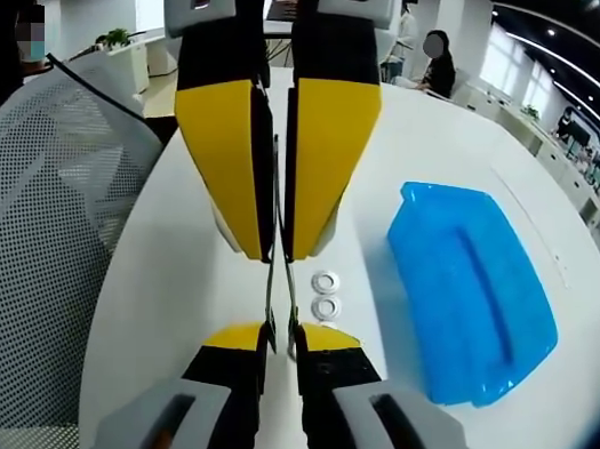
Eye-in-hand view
<question>how much further back is the spot at 469,301 compared to the spot at 446,304
Answer in mm.</question>
<answer>47 mm.</answer>
<question>Let me check the distance from the blue container at 477,291 to the spot at 422,303. Answer in mm.</question>
<answer>85 mm.</answer>
<question>Please report the distance between the lens and the white desk at 162,314. Answer in mm.</question>
<answer>133 mm.</answer>
<question>I'd like the distance from the camera to the spot at 424,202. Answer in mm.</question>
<answer>185 mm.</answer>
